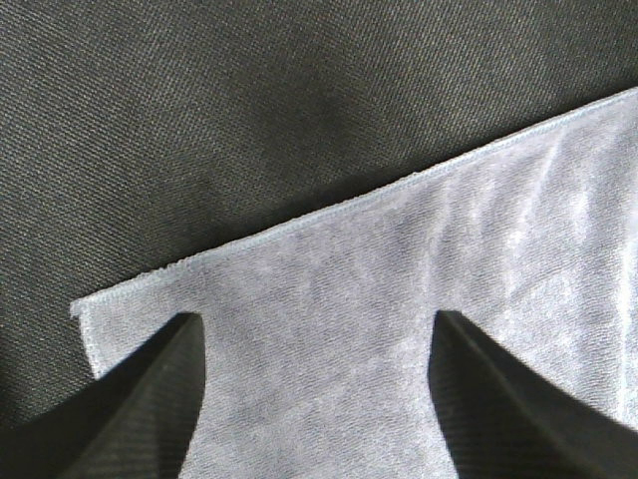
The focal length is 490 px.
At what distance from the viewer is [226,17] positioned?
215 millimetres

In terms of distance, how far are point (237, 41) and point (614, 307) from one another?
0.705ft

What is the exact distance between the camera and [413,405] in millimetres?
226

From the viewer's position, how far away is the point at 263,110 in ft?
0.714

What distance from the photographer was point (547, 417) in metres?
0.075

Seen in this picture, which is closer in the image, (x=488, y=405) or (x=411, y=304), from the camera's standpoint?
(x=488, y=405)

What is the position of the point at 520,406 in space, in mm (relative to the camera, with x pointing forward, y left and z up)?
(78, -32, -29)

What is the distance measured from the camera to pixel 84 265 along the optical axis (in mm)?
211

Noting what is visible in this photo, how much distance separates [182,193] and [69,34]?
8.1 cm

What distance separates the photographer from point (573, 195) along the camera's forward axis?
235mm

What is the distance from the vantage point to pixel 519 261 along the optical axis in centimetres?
23.2

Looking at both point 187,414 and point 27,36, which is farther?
point 27,36

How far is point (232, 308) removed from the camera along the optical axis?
8.54 inches

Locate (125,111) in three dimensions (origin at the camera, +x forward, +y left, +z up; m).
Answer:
(0.210, 0.081, 0.045)

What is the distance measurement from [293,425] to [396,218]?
0.104 m

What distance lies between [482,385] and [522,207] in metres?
0.160

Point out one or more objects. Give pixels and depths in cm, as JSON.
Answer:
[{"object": "towel", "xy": [399, 289], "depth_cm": 22.5}]
